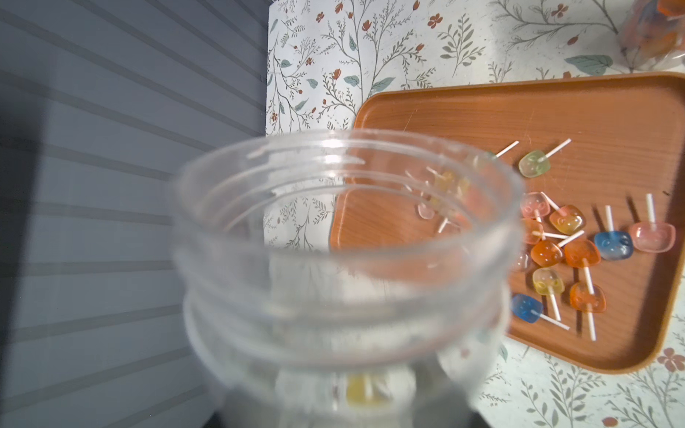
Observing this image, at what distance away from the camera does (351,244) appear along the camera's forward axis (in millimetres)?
344

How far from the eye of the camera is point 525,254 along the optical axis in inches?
9.09

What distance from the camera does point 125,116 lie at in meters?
0.312

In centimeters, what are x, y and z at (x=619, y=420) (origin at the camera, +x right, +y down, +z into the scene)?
(21.7, 15.1, 19.1)

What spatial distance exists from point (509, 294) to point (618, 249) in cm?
8.6

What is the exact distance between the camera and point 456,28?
0.293 meters

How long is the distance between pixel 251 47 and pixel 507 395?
0.623 meters

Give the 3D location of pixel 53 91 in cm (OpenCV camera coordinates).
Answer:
(-30.6, -12.2, 26.4)

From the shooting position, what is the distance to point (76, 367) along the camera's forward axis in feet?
0.857

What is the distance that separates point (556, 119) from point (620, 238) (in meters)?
0.108

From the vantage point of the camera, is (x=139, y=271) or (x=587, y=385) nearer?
(x=587, y=385)

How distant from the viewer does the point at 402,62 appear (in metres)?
0.328

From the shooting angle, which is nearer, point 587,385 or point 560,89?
point 587,385

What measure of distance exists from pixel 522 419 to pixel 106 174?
1.642 feet

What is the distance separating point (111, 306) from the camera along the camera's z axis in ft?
0.944

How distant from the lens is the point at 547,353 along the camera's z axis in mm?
219

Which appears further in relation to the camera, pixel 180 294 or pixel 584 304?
pixel 180 294
